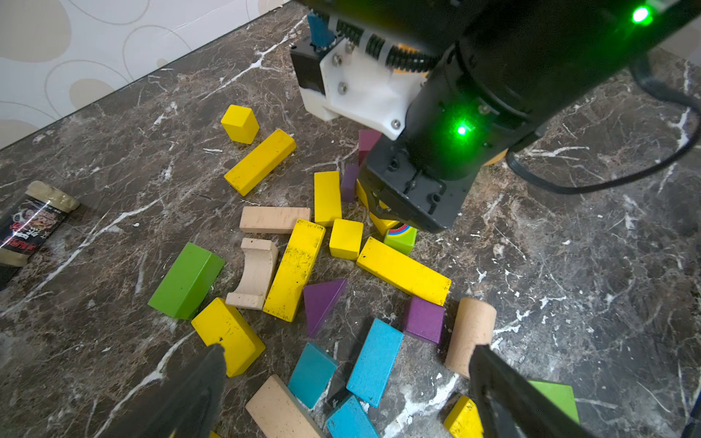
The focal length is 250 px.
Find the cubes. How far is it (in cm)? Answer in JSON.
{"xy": [239, 123], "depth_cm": 30.0}
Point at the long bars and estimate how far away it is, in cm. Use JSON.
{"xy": [403, 270], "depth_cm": 24.3}
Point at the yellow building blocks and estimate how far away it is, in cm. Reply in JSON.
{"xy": [294, 270], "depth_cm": 23.8}
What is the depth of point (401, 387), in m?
0.218
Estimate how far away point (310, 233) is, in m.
0.247
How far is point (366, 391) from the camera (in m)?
0.204
